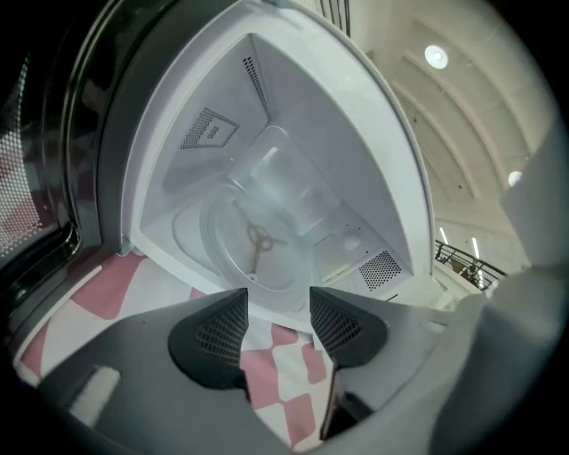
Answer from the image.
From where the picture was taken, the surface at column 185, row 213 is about 6.2 inches away.
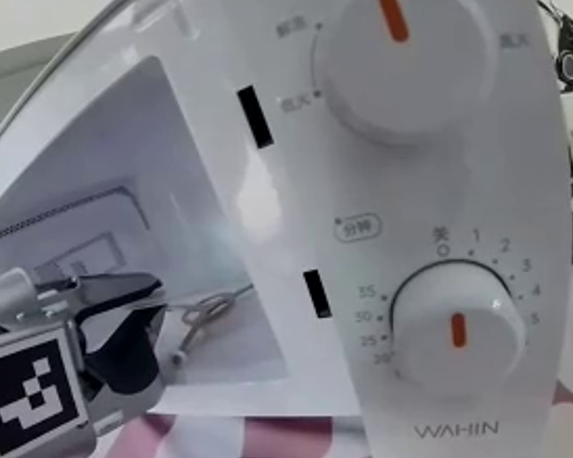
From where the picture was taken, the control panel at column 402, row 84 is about 2.7 inches away.
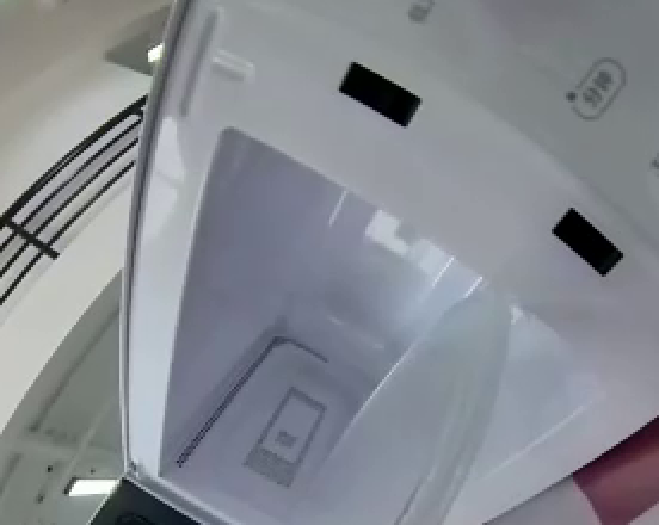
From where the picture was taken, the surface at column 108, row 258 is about 100.1 inches away.
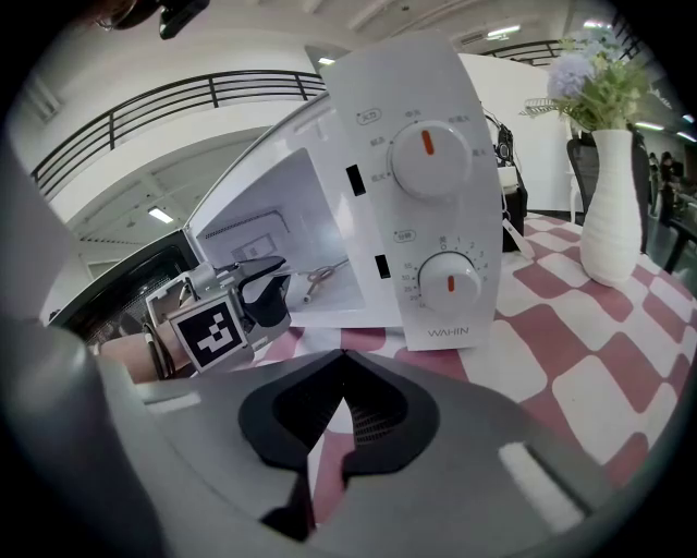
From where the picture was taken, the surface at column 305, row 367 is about 3.2 inches away.
